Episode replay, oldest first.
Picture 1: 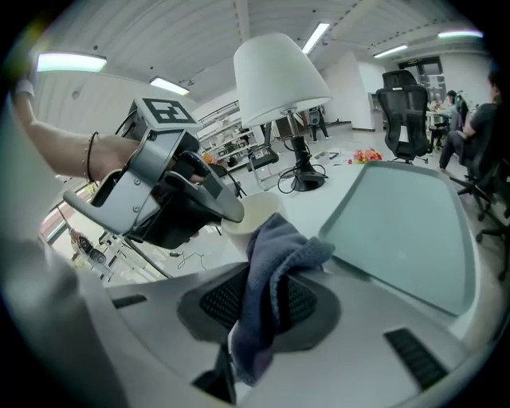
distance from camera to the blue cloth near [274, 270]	87 millimetres
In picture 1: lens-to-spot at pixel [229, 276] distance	76 millimetres
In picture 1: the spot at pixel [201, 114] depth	3496 millimetres
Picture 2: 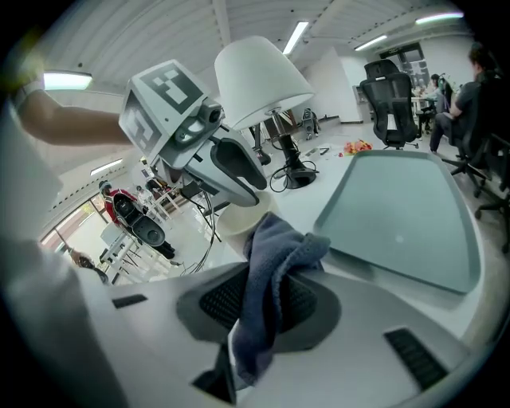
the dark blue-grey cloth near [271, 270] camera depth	86 millimetres
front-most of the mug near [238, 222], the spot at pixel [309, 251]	the spot at pixel [309, 251]
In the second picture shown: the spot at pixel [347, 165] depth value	278 millimetres
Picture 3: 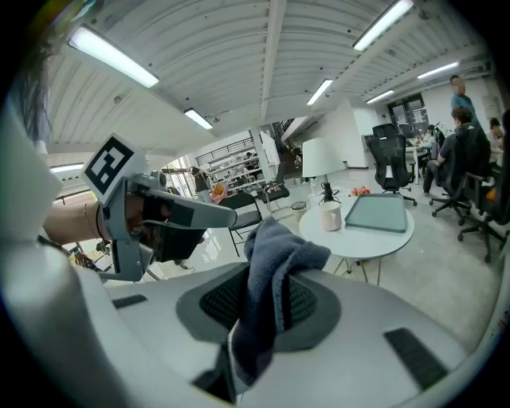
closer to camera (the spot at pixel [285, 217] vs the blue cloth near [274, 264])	the blue cloth near [274, 264]
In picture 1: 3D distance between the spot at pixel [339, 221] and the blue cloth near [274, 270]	163 millimetres
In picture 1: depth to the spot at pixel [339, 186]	263 millimetres
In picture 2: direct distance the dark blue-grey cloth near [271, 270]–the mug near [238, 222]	99 millimetres
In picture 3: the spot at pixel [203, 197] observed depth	3544 millimetres
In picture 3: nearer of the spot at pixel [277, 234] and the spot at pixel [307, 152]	the spot at pixel [277, 234]
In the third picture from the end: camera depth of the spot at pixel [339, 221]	185 millimetres
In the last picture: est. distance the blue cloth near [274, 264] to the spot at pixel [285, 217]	2111 millimetres
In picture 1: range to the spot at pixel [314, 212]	229 millimetres
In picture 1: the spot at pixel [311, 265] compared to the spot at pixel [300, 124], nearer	the spot at pixel [311, 265]
